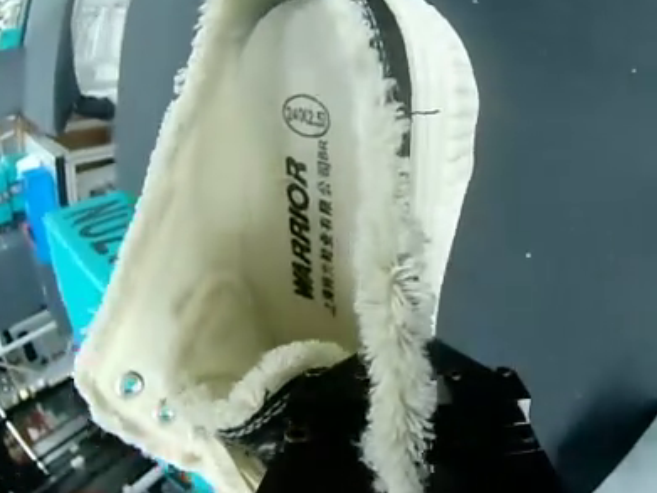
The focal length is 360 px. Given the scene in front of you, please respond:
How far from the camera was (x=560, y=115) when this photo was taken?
0.18m

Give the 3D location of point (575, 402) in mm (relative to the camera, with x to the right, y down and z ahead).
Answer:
(209, 149, 239)

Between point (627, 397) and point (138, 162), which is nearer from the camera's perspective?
point (627, 397)

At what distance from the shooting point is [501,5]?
0.18 m

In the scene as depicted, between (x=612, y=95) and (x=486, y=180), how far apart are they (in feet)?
0.36

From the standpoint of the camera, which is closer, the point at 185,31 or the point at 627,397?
the point at 627,397

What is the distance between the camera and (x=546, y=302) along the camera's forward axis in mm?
230

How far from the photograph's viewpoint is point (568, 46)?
0.16 meters

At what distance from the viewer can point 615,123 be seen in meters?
0.16

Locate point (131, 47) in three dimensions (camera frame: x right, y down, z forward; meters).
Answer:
(-0.322, -0.283, 0.423)

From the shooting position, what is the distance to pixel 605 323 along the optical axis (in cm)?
20.7

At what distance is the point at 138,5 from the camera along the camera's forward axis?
1.300 feet

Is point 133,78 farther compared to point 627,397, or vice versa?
point 133,78

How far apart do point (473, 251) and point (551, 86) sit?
0.13 m

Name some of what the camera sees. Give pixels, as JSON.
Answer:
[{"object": "insole", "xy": [289, 238]}]

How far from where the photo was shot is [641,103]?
148 mm

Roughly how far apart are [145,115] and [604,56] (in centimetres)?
52.3

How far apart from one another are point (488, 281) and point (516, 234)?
44 millimetres
